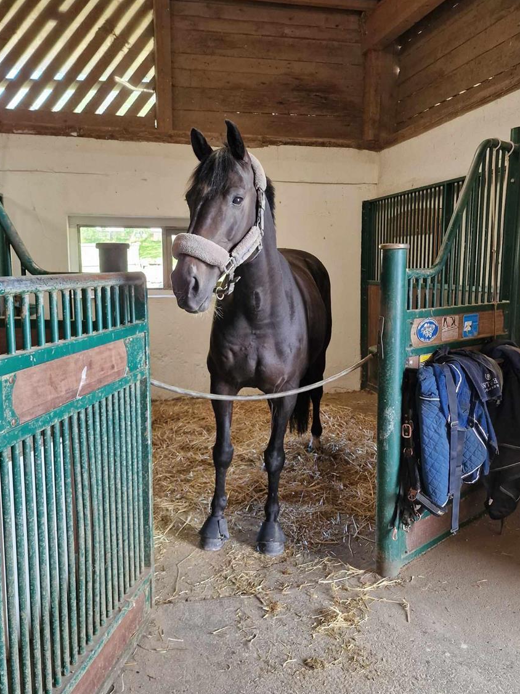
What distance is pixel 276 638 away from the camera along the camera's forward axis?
5.12 ft

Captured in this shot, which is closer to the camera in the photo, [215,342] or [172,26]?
[215,342]

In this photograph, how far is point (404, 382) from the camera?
1.87 meters

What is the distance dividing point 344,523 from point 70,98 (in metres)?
3.91

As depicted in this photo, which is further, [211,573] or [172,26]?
[172,26]

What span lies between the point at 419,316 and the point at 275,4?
3834mm

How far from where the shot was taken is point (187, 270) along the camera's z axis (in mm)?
1494

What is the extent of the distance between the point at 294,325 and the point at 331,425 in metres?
1.75

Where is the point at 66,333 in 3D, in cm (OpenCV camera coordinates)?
(-45, -3, 119)

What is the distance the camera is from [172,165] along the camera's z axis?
14.0 feet

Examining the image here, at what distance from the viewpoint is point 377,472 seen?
1.89 m

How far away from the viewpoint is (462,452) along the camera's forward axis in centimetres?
181

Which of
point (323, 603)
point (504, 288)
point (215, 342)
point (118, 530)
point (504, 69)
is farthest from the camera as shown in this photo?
point (504, 69)

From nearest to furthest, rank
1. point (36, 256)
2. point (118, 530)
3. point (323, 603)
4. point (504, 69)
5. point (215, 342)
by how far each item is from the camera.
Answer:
point (118, 530) < point (323, 603) < point (215, 342) < point (504, 69) < point (36, 256)

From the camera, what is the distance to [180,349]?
449 centimetres

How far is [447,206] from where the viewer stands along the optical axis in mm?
3416

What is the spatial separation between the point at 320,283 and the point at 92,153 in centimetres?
227

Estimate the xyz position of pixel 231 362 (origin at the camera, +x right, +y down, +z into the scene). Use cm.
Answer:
(-12, 6, 206)

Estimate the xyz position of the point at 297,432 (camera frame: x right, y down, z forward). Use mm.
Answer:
(223, 508, 3008)

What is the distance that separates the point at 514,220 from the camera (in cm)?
244

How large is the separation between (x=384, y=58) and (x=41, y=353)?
4.64 metres

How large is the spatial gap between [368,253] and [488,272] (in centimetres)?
200
